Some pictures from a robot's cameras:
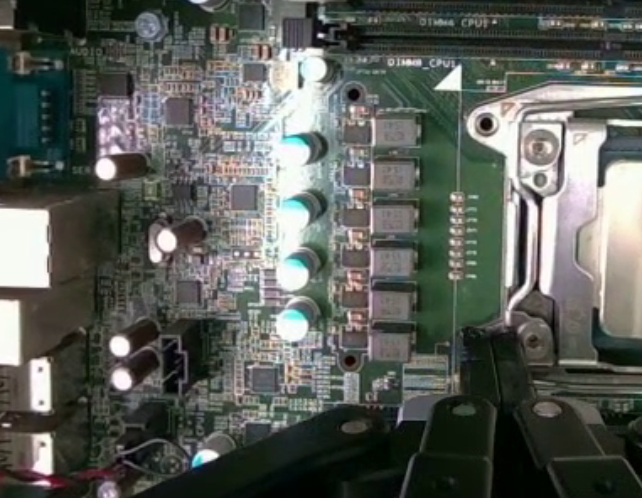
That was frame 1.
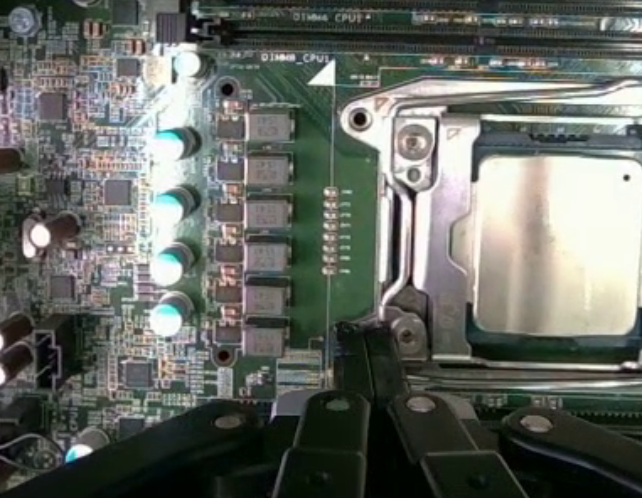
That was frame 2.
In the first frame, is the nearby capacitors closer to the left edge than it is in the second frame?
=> no
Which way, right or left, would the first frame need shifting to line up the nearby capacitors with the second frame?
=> left
